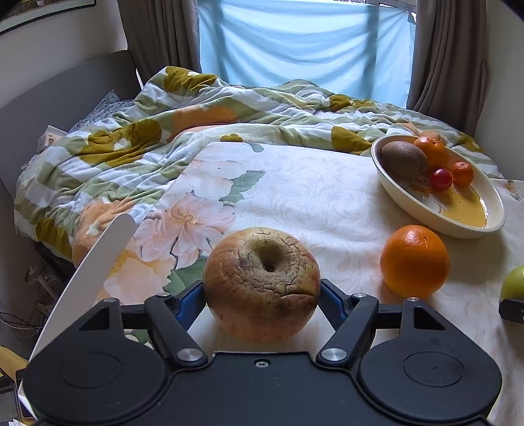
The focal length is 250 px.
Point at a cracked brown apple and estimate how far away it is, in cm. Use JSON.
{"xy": [261, 275], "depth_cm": 11.4}
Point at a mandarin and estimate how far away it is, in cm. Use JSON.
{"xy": [413, 258], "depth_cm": 14.3}
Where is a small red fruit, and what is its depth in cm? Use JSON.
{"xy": [441, 181], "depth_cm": 23.5}
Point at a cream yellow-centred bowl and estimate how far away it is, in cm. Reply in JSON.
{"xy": [413, 206], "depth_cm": 19.7}
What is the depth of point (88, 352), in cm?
5.1
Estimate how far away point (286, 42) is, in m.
1.109
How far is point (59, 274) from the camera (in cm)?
82.1
